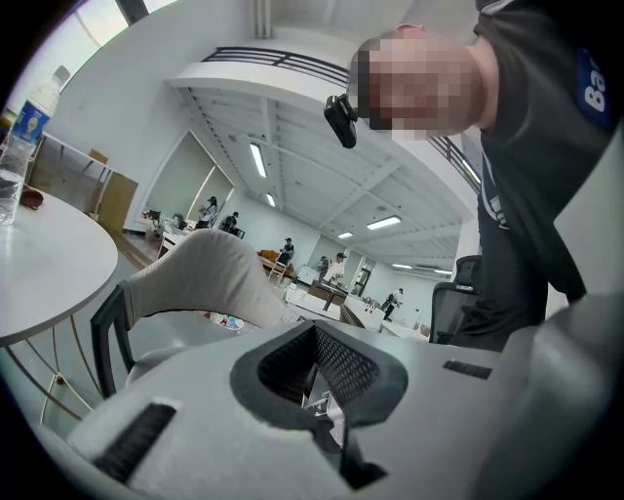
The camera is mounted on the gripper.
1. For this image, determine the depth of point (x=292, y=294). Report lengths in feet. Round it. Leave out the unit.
4
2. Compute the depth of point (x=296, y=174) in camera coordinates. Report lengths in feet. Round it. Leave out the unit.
11
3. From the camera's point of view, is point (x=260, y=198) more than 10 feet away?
yes
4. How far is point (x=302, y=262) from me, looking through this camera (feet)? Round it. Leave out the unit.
16
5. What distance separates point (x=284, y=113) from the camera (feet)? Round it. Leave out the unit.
6
